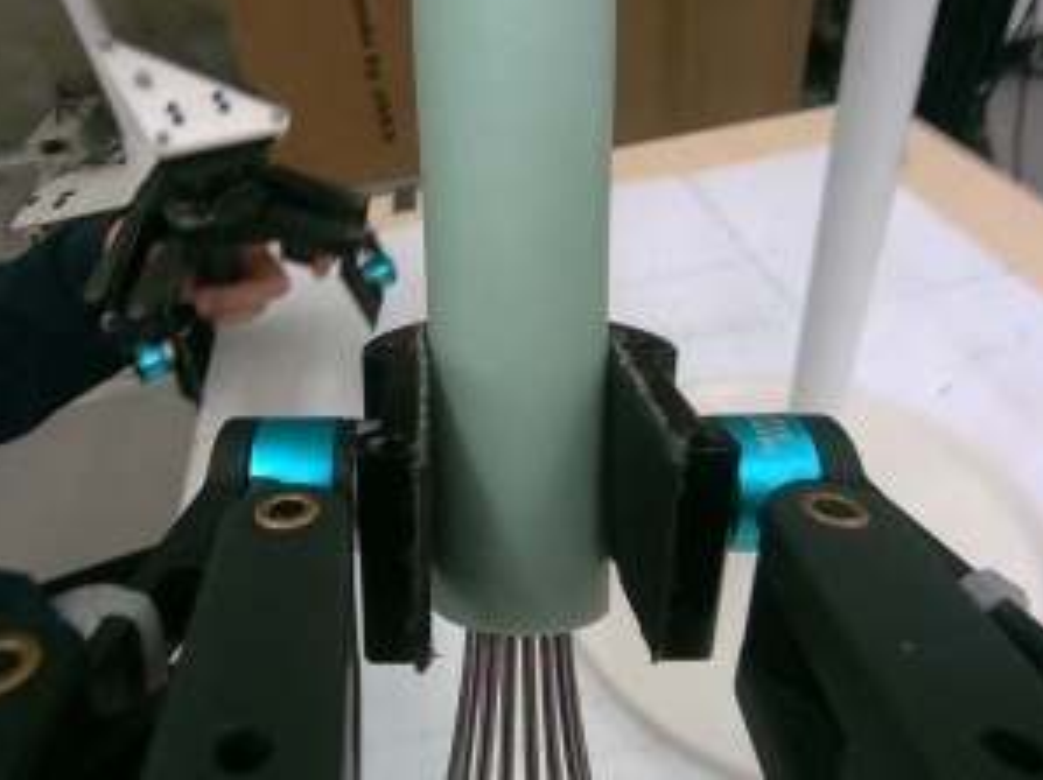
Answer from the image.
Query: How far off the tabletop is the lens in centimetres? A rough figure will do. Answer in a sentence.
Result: It's 30 centimeters up.
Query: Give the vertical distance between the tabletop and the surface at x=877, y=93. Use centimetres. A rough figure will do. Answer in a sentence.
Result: Its height is 21 centimeters.
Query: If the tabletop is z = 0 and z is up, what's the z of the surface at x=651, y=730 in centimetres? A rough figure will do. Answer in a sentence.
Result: It's 0 centimeters up.
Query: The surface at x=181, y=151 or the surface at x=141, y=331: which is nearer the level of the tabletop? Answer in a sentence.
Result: It's the surface at x=141, y=331.
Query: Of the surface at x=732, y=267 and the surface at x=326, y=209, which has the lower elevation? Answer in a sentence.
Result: The surface at x=732, y=267 is lower.
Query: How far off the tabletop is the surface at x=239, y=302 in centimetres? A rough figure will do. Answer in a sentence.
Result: It's 7 centimeters up.
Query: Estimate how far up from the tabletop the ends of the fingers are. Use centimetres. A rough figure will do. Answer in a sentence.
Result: I'd estimate 22 centimeters.
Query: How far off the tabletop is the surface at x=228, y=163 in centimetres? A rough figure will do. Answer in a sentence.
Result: It's 16 centimeters up.
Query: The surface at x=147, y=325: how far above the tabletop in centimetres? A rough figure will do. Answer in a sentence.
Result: It's 12 centimeters up.
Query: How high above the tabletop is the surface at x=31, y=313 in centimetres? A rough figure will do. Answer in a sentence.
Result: It's 7 centimeters up.
